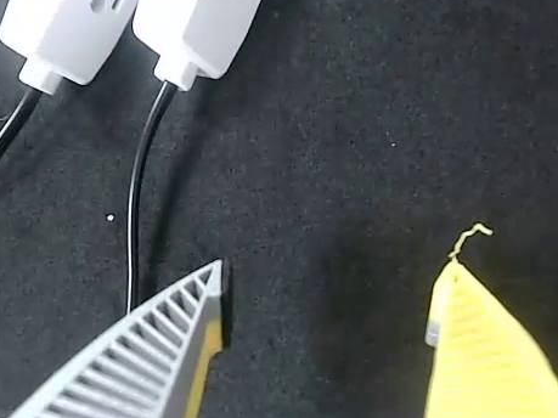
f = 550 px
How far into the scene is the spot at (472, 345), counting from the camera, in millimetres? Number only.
103

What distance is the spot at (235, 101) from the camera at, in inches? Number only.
6.5

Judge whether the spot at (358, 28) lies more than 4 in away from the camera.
yes

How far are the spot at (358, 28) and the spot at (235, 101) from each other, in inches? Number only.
1.6

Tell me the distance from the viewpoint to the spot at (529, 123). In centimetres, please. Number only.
14.3

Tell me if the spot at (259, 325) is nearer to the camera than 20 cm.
yes

